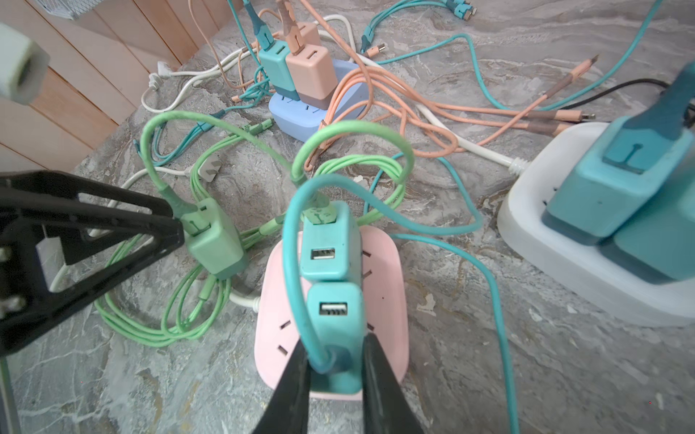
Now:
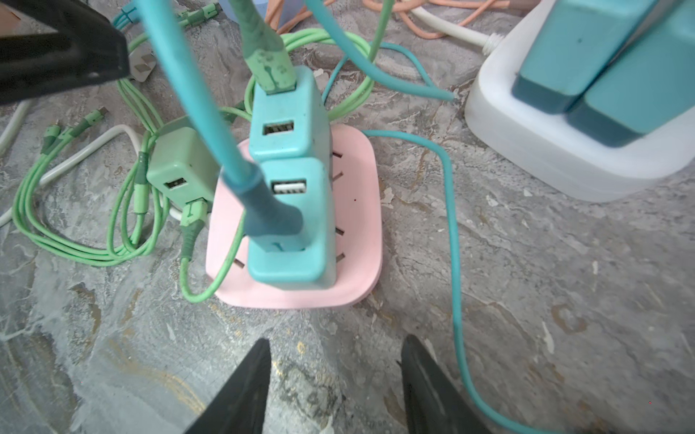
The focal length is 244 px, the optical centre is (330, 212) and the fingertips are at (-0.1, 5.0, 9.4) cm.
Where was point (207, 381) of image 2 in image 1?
out of view
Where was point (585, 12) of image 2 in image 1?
[600, 186]
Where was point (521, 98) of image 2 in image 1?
[552, 227]
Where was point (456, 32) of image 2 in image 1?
[482, 153]
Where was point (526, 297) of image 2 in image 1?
[587, 429]
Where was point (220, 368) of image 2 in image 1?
out of view
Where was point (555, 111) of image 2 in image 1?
[588, 243]
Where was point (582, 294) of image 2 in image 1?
[650, 432]
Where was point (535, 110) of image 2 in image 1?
[568, 240]
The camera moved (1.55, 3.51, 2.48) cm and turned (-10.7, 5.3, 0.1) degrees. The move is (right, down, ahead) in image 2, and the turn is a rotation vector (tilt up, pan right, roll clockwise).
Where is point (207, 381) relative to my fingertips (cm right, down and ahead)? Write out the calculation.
Match in image 1: out of view, so can't triangulate
Depth ≈ 14.3 cm
Right of the camera ≈ -7.2 cm
Down from the camera ≈ 9.3 cm
Offset = (right, down, depth) - fingertips = (-7.2, 9.3, 14.3) - (-0.1, 5.0, 9.4) = (-7.1, 4.3, 4.9) cm
Is that point where the fingertips would close? no
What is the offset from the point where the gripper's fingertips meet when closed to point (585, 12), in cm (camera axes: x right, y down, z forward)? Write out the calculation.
Match in image 1: (600, 186)
Lens distortion: small
Without the rotation = (600, 186) rotated by (10.7, -5.3, -0.1) degrees = (563, 143)
Disparity in y = 143 - 12 = 131 px
Pixels from centre = 143 - 212 = -69 px
Depth = (focal length * move down - pixels from centre * move ahead) / disparity = (244 * 3.51 - (-69) * 2.48) / 131 = (856.44 - (-171.12)) / 131 = 1027.56 / 131 = 7.8 cm
Right of the camera ≈ 8.2 cm
Down from the camera ≈ -6.0 cm
Offset = (right, down, depth) - fingertips = (8.2, -6.0, 7.8) - (-0.1, 5.0, 9.4) = (8.3, -11.0, -1.6) cm
Is that point where the fingertips would close? no
